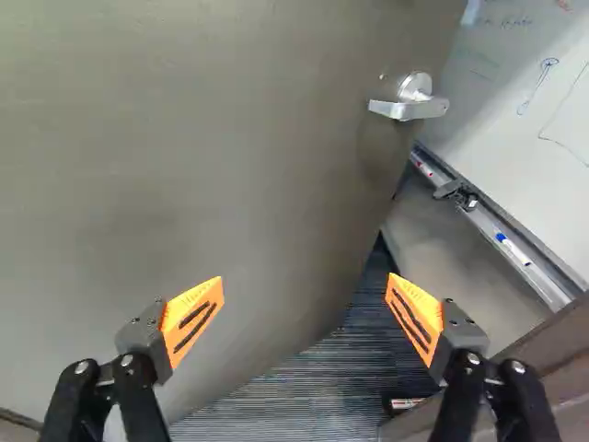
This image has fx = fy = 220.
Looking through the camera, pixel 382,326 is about 110.1 cm away.
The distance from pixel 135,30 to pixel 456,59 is 115.9 cm.
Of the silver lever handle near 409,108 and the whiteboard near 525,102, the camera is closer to the silver lever handle.
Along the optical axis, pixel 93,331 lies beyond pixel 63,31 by 21.0 cm.
